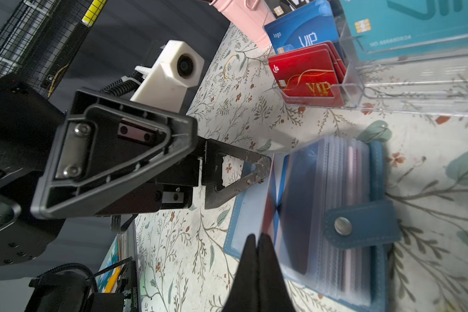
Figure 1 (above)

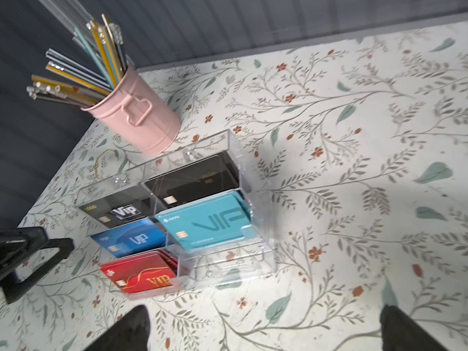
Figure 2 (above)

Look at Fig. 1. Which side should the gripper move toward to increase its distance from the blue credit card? left
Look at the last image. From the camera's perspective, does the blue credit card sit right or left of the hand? left
